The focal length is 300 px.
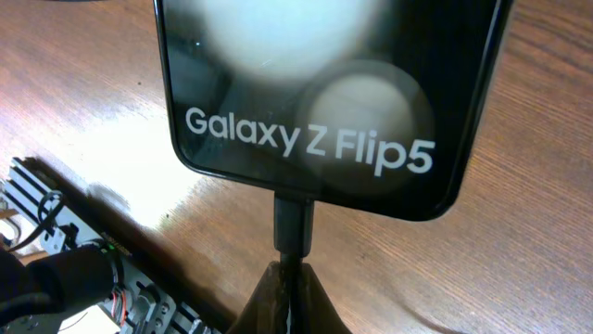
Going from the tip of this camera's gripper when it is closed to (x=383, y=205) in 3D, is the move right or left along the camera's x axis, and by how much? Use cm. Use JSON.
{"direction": "right", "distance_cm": 1.9}

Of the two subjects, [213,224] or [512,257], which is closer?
[512,257]

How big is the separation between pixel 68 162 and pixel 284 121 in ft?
1.387

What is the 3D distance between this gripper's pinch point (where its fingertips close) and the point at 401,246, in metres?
0.180

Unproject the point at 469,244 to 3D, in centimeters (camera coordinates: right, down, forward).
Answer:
(13.5, 6.0, 23.1)

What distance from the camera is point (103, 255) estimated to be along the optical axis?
1.024 feet

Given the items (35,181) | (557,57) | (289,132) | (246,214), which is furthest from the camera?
(35,181)

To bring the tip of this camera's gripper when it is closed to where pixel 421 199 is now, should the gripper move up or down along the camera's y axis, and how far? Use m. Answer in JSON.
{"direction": "up", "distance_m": 0.028}

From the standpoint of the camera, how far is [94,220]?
362 millimetres

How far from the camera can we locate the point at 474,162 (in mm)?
227

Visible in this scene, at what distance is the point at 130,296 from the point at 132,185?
0.393 feet

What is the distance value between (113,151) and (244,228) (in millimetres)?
188

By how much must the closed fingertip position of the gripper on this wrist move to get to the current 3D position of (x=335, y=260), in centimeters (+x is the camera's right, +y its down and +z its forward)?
(3.7, 4.8, 17.3)

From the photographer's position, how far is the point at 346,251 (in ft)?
0.866

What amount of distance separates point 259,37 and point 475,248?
0.240 meters

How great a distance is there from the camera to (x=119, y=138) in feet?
1.139

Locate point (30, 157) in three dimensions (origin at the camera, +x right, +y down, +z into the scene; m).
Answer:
(-0.357, -0.013, 0.403)

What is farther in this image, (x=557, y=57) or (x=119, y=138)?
(x=119, y=138)

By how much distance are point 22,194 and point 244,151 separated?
0.458m

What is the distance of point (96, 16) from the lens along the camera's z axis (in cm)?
35.0

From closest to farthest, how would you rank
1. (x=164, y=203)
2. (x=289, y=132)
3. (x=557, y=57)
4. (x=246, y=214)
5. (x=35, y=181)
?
(x=289, y=132) < (x=557, y=57) < (x=246, y=214) < (x=164, y=203) < (x=35, y=181)

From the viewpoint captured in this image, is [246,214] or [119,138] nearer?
[246,214]

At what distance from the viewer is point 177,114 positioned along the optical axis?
75 mm

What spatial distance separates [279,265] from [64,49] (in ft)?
1.429

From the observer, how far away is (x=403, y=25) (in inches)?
2.04

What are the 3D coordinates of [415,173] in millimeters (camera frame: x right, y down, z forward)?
(24, 1, 60)

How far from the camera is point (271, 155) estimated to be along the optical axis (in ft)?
0.228
